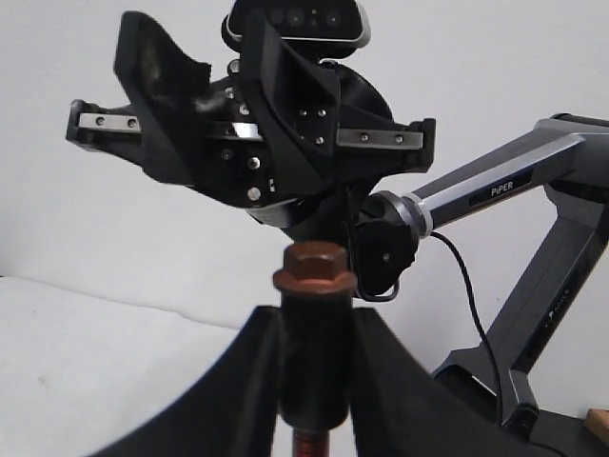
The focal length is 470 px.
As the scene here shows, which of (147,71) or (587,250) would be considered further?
(587,250)

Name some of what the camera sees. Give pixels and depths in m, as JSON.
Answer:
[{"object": "sleeve", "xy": [314, 367], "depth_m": 0.103}, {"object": "bolt", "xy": [316, 270], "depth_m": 0.103}]

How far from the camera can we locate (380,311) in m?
0.75

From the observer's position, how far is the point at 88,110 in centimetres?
20.9

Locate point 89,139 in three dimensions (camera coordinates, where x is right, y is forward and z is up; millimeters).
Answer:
(-95, 210, 30)

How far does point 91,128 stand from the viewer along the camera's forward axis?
20.9cm

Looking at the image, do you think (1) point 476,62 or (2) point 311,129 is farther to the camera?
(1) point 476,62

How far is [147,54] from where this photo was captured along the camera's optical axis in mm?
140

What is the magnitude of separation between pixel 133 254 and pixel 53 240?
124 millimetres

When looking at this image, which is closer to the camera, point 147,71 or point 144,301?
point 147,71

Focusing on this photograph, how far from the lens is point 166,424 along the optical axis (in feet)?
0.22

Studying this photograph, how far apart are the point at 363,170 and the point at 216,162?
0.212 feet

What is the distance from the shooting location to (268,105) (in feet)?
0.51

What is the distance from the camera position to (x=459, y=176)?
36.0cm

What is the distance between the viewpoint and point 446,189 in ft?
1.14

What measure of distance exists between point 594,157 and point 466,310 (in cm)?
42.7

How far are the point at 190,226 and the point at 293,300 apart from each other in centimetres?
64.2

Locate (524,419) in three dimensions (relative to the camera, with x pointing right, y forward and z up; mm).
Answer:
(198, 427, -190)
